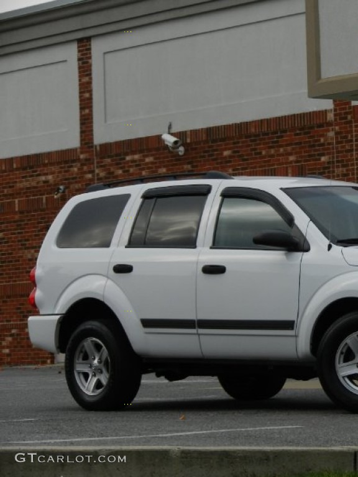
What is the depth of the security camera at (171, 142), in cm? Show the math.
Opposite edges: (160, 135), (180, 146)
True size ~ 38.2 cm
Apparent size = sqrt((180 - 160)**2 + (146 - 135)**2) = 23 px
Focal length ~ 1460 px
Distance from the camera = focal length * true size / apparent size = 1460 * 38.2 / 23 = 2424.9 cm
